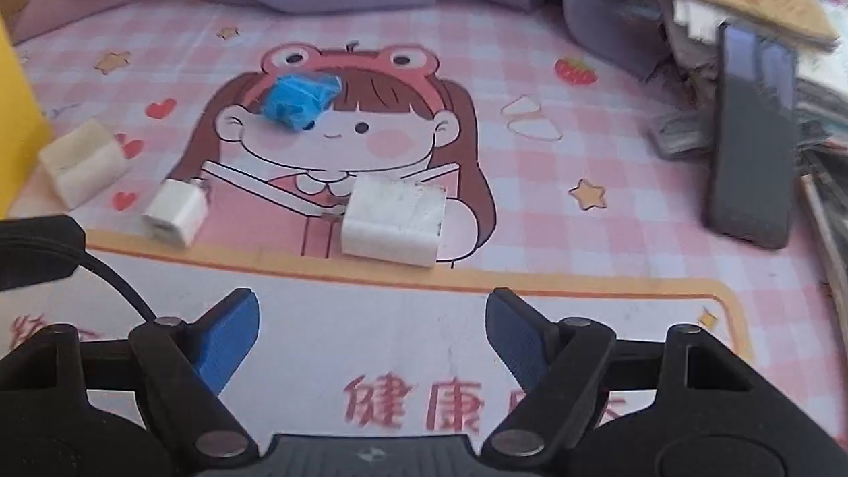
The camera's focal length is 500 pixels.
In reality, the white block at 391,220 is 5.0 cm wide.
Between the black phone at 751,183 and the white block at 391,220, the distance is 25.3 cm.
